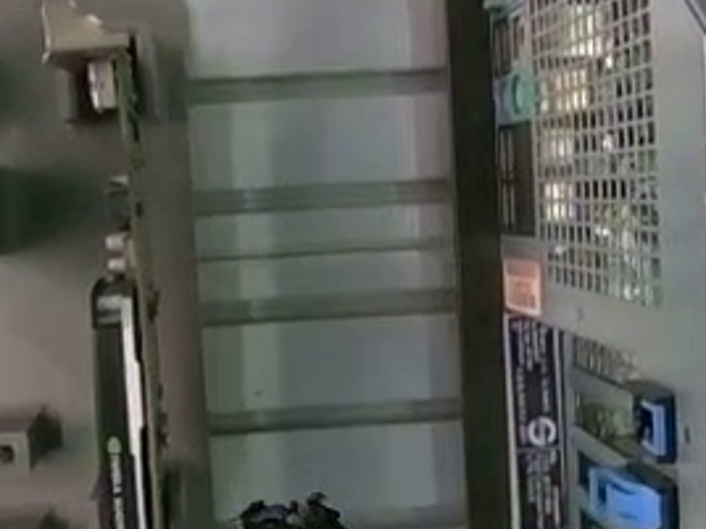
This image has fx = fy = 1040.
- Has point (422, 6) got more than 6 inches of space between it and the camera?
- Yep
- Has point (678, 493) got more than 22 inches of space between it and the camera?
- Nope
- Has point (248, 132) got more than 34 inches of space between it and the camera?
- Nope
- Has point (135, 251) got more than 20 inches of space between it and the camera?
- Nope
